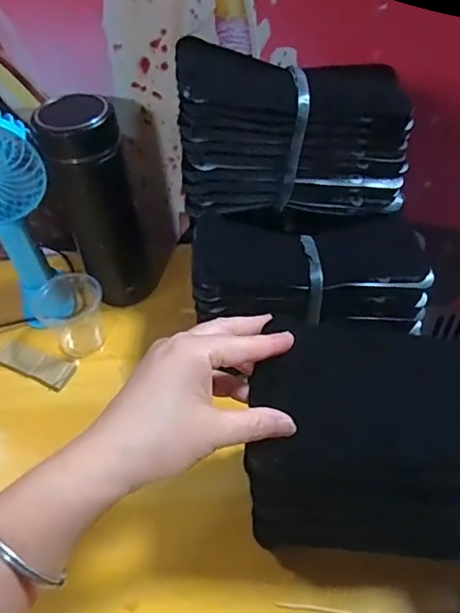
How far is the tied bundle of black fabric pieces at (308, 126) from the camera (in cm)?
49.3
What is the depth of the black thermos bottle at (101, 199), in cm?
50.9
